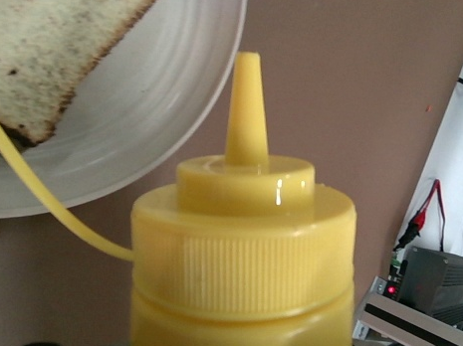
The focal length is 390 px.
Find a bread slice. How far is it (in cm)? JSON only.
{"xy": [49, 23], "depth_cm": 14.1}
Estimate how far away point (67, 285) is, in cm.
18.8
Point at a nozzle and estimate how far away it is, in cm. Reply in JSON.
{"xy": [245, 108], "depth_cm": 9.7}
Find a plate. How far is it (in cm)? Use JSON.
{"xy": [177, 87], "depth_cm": 19.2}
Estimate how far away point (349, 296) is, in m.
0.098
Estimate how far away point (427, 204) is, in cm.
52.8
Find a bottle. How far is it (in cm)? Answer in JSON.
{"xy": [243, 266], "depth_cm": 7.7}
